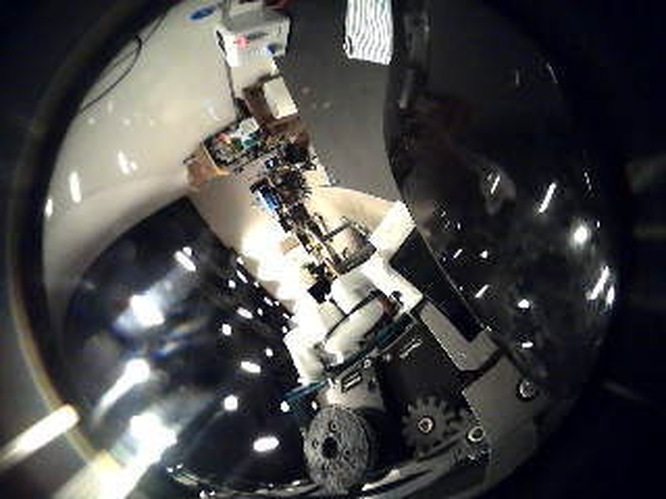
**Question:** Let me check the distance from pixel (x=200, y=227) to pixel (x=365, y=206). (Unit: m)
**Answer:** 5.46 metres.

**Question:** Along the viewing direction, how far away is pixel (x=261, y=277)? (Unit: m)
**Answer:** 6.25 metres.

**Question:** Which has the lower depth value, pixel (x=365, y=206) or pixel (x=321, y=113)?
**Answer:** Pixel (x=321, y=113).

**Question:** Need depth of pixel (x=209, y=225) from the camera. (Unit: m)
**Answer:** 4.80 metres.

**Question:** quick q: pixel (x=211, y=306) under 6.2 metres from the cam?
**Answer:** Yes.

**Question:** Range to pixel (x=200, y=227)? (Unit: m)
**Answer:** 4.41 metres.

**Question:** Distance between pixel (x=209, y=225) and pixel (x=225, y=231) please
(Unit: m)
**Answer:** 0.68 metres.

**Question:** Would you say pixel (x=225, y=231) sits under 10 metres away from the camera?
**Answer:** Yes.

